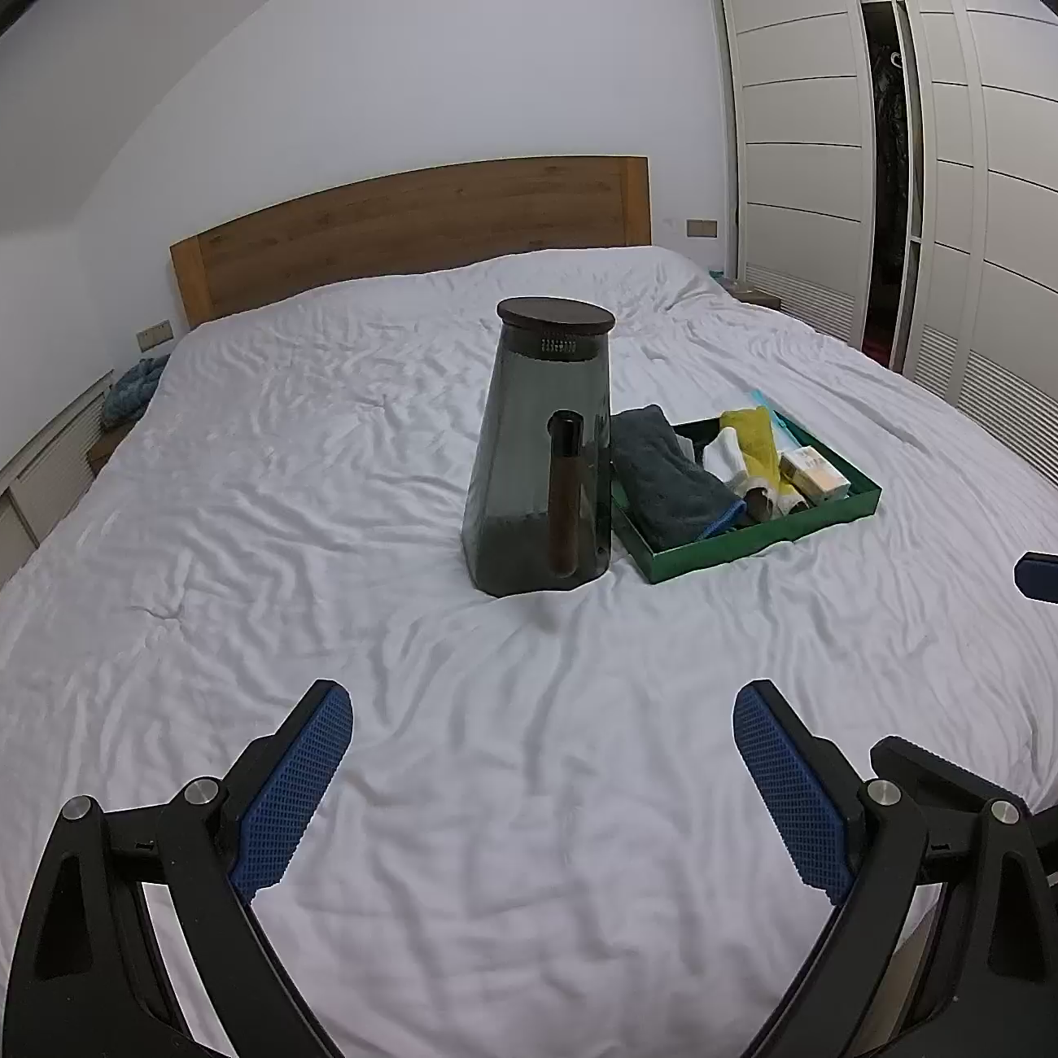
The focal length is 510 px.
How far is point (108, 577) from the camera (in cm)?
48.8
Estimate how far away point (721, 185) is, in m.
1.755
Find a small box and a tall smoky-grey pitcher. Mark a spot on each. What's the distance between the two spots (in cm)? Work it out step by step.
Small box: pixel (816, 477), depth ≈ 48.4 cm
Tall smoky-grey pitcher: pixel (539, 456), depth ≈ 37.3 cm
Difference in the image plane ≈ 30.1 cm
Depth difference = 48.4 - 37.3 = 11.1 cm
Straight-line distance = sqrt(difference in the image plane^2 + depth difference^2) = sqrt(30.1^2 + 11.1^2) = 32.1 cm
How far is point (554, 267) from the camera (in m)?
1.342
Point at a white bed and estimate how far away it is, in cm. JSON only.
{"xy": [373, 505], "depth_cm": 55.6}
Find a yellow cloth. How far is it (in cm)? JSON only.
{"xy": [759, 436], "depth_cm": 54.2}
